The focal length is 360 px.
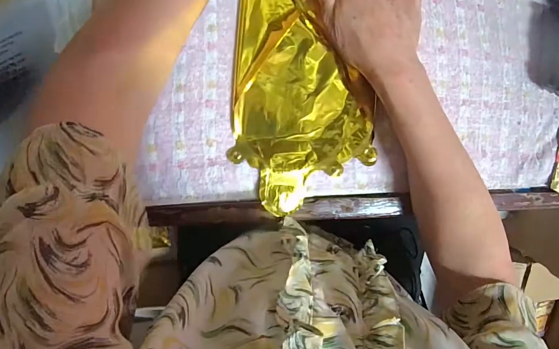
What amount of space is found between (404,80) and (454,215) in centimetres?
12.3

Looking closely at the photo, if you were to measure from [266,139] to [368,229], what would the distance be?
0.20 metres

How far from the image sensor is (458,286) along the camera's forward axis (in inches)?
11.27

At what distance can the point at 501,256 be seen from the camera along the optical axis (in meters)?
0.27

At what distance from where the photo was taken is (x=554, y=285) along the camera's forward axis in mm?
856

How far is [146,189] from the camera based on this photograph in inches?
13.06

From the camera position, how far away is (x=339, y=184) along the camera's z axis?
1.143 feet

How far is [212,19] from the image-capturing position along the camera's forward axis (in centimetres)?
31.8

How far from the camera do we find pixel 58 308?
0.13 metres

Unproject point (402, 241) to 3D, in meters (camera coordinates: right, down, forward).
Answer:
(0.159, 0.084, 0.441)

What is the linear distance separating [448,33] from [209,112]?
262 millimetres

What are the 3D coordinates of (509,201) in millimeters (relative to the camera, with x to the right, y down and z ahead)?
(267, 24, 354)

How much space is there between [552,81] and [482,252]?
0.25 m

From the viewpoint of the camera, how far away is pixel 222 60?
32.5 cm

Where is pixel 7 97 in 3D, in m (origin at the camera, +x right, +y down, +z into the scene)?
(-0.278, -0.089, 0.286)

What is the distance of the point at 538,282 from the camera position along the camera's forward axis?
863 millimetres
